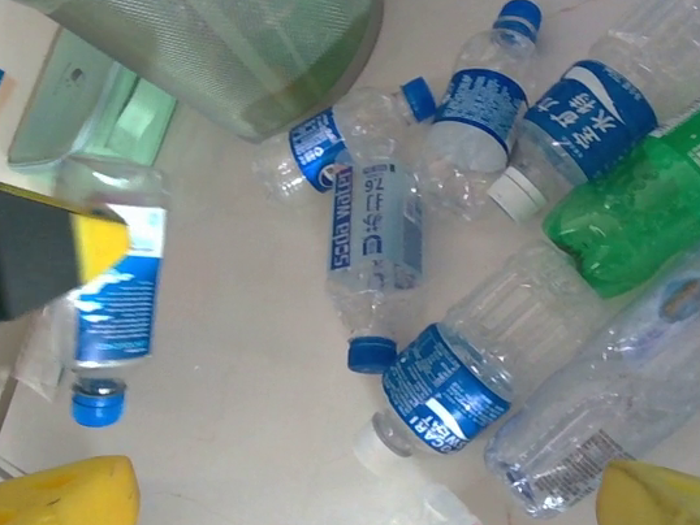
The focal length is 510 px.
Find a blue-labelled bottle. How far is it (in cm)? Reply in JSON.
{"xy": [448, 393], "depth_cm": 26.7}
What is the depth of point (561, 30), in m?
0.363
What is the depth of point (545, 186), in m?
0.295
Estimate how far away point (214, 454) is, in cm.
43.2
